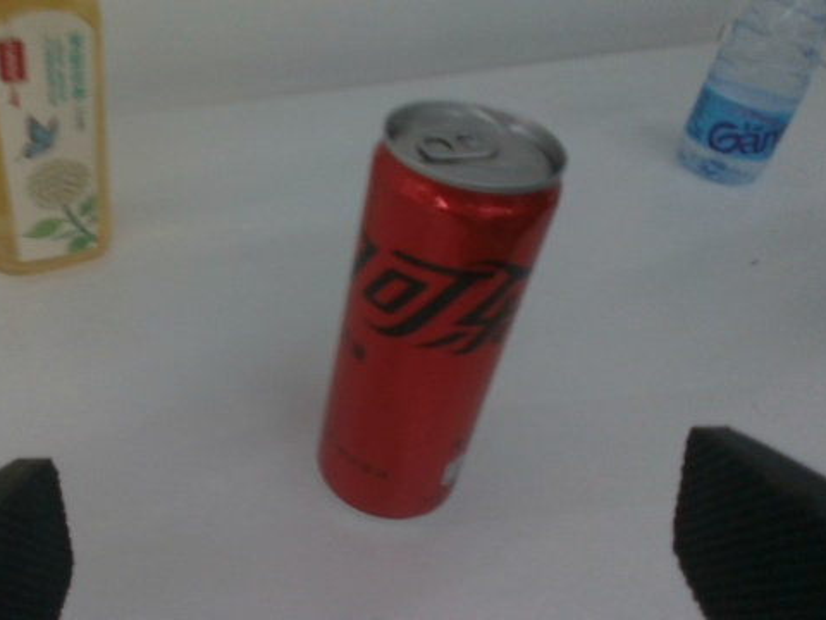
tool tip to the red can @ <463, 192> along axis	105 millimeters
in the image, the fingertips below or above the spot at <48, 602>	above
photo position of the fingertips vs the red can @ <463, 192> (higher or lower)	lower
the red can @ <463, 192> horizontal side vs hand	right
